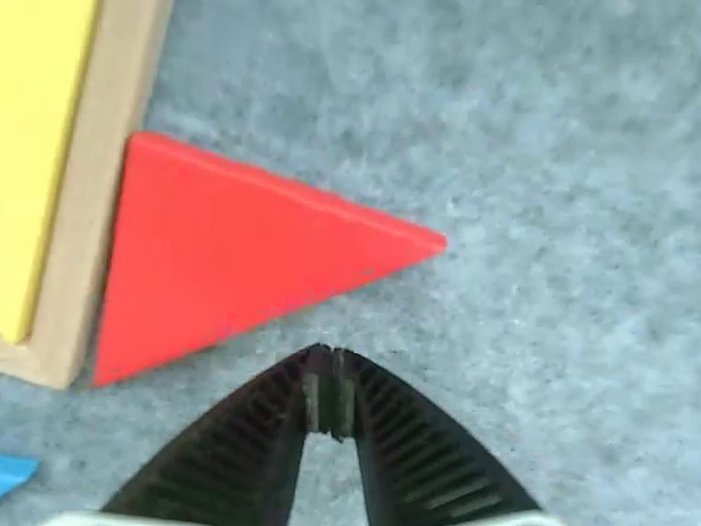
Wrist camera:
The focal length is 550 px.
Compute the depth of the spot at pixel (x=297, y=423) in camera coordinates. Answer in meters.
That's 0.105 m.
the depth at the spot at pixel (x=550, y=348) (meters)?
The depth is 0.138 m.
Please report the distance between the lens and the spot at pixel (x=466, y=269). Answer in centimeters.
Approximately 13.1 cm.
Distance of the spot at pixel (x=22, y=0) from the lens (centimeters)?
That's 10.7 cm.
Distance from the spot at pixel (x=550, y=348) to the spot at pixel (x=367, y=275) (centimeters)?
It's about 5.3 cm.
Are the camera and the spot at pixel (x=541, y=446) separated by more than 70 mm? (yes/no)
yes
